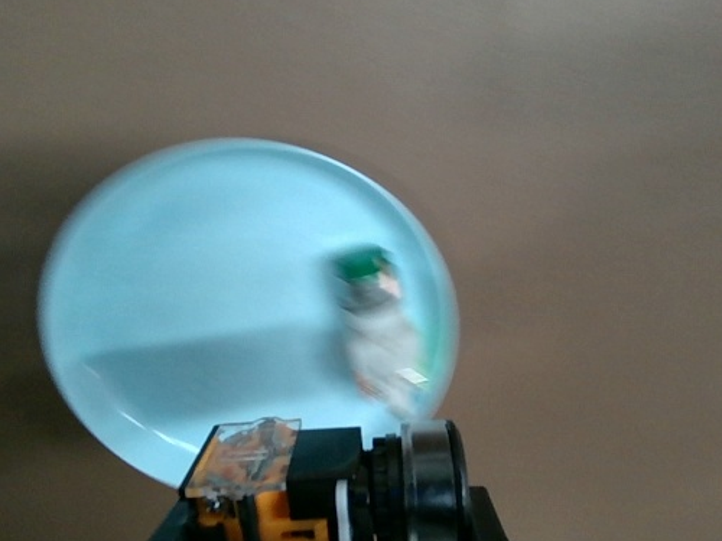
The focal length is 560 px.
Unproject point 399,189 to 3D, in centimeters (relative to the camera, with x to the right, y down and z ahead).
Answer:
(1.8, -3.7, 26.2)

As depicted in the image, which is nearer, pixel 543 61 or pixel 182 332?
pixel 543 61

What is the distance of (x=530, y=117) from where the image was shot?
0.842 ft

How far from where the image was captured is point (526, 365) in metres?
0.30

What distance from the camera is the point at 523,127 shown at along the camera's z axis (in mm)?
258

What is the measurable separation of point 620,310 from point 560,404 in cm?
6.3

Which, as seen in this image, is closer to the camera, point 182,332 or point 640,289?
point 182,332

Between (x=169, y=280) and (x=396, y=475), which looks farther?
(x=169, y=280)

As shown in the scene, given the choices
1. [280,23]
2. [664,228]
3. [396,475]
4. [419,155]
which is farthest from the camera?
[664,228]

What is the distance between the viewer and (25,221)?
249 mm

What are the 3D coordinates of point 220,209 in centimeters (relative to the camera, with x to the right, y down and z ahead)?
(-6.3, -2.7, 25.2)

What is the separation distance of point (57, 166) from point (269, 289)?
0.10 m

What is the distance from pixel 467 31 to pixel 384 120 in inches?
1.99

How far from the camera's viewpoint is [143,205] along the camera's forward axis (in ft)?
0.81

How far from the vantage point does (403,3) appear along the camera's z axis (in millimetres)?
235

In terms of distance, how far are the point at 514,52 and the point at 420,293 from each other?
11.5 cm

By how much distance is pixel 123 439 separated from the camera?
0.28 metres

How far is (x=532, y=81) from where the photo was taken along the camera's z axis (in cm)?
25.1

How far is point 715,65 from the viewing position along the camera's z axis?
0.26 meters

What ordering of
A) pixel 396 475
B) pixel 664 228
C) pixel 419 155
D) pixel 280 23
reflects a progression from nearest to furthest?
pixel 396 475 → pixel 280 23 → pixel 419 155 → pixel 664 228

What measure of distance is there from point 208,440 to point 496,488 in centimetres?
23.8

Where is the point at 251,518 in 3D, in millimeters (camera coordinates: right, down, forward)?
(-24, 55, 122)
